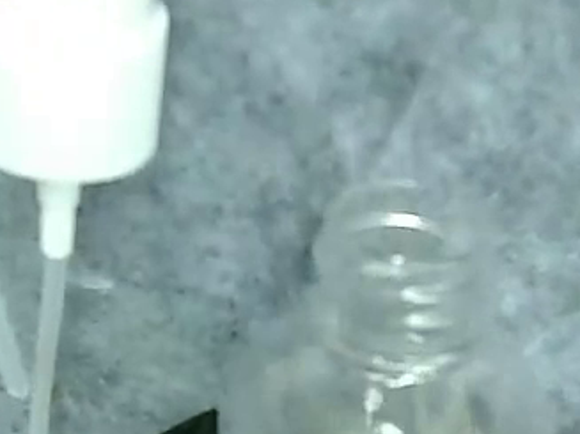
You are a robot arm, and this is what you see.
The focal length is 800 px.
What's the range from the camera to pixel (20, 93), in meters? 0.086 m
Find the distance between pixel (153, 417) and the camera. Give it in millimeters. 131 mm
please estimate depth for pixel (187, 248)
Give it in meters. 0.115 m
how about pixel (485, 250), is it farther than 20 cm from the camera no
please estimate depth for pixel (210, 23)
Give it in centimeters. 9.8 cm
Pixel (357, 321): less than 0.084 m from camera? no
